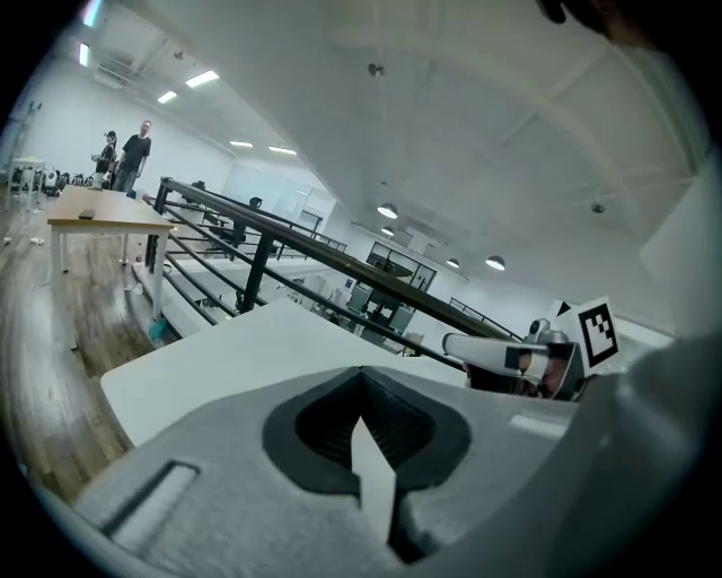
Estimate how far from the lens the point at (398, 265) is. Round it.
=> 23 feet
What's the range from the camera to the point at (387, 287)? Round it.
=> 2 feet
Distance to the point at (392, 253) exceeds distance to the point at (361, 158) by how much? Round it.
=> 11 feet
Need the farther of the point at (290, 168) and the point at (445, 171) from the camera.
=> The point at (290, 168)
How far away from the viewer does the point at (425, 178) sit? Round it.
=> 12 feet
Please determine how far apart the point at (290, 168) and the point at (387, 287) are. Round it.
=> 20 feet
